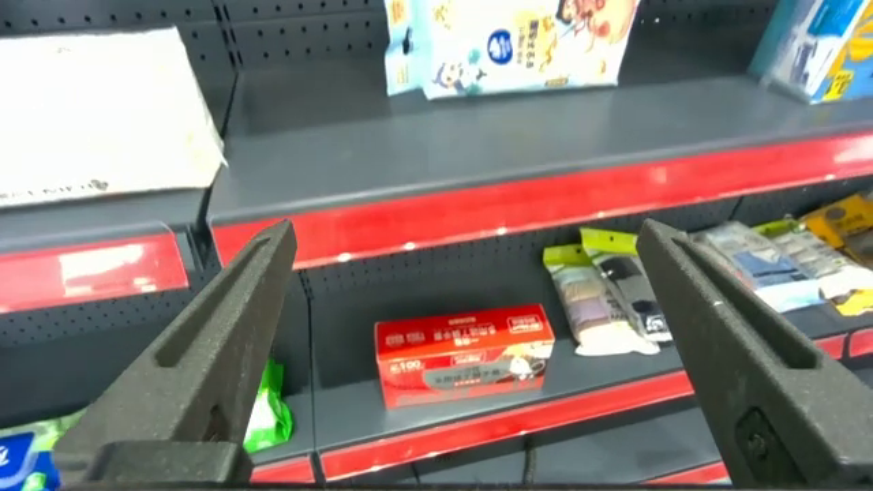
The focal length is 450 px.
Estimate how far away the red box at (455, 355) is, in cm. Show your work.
Actual size ≈ 23.6 cm
Edges: (379, 365), (553, 344)
Size in pixels = √((553 − 379)² + (365 − 344)²) = 175 px
Depth = focal length × actual size ÷ size in pixels = 450 × 23.6 ÷ 175 = 60.7 cm
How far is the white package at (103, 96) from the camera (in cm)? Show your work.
Actual size ≈ 11.3 cm
Edges: (97, 33), (113, 192)
Size in pixels = √((113 − 97)² + (192 − 33)²) = 160 px
Depth = focal length × actual size ÷ size in pixels = 450 × 11.3 ÷ 160 = 31.8 cm
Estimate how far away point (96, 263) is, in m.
0.324
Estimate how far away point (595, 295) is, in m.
0.767
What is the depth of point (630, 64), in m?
0.535
